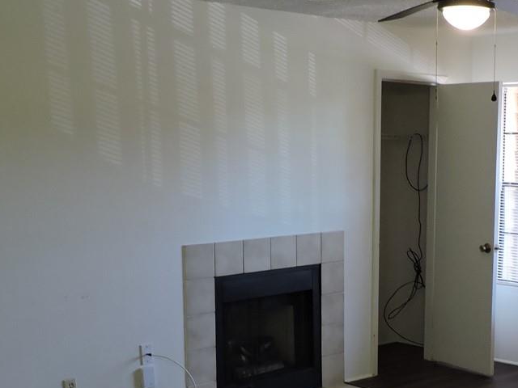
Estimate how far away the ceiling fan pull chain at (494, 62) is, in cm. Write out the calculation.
Endpoints: (495, 20), (494, 101)
Real span: about 33.9 cm
Apparent span = sqrt((495 - 494)^2 + (101 - 20)^2) = 81 px
Focal length: about 900 px
Distance from the camera = focal length * real span / apparent span = 900 * 33.9 / 81 = 376.7 cm
